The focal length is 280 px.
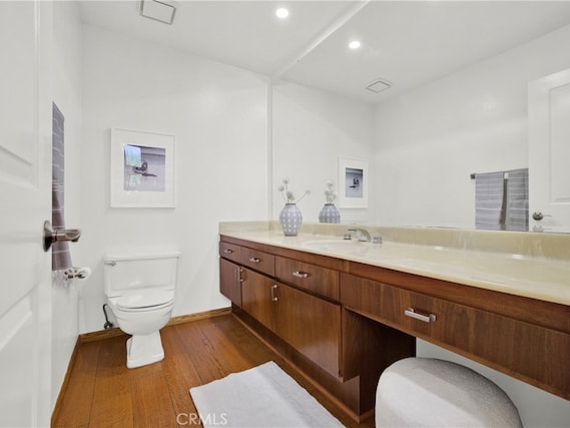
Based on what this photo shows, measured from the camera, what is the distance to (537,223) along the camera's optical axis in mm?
1134

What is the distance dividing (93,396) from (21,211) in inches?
63.0

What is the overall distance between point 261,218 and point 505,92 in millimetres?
2198

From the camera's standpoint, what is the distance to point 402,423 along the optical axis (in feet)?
2.68

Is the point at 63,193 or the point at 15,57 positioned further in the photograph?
the point at 63,193

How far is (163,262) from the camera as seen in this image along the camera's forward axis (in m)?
2.34

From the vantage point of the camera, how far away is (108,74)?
7.58 feet

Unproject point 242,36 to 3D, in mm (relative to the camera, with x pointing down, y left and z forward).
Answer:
(-1487, 346, 2357)

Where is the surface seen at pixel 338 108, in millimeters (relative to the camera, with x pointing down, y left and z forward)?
(-865, -442, 2276)

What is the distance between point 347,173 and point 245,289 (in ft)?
3.89

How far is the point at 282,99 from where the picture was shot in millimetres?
2855

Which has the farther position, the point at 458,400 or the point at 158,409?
the point at 158,409

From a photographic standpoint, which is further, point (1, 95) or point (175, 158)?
point (175, 158)

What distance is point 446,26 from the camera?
155 centimetres

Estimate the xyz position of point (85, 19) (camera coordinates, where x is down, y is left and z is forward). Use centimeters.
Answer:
(-148, 151, 220)

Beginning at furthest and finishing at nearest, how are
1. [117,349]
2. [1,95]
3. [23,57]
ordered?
[117,349]
[23,57]
[1,95]

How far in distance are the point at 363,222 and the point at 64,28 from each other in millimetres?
2219

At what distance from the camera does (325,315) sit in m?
1.31

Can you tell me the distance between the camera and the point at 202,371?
1.78 meters

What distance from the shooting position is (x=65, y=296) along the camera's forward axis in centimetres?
173

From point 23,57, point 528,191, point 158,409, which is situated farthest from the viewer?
point 158,409

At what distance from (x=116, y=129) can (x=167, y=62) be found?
0.77 m

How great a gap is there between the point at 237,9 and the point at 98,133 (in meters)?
1.43
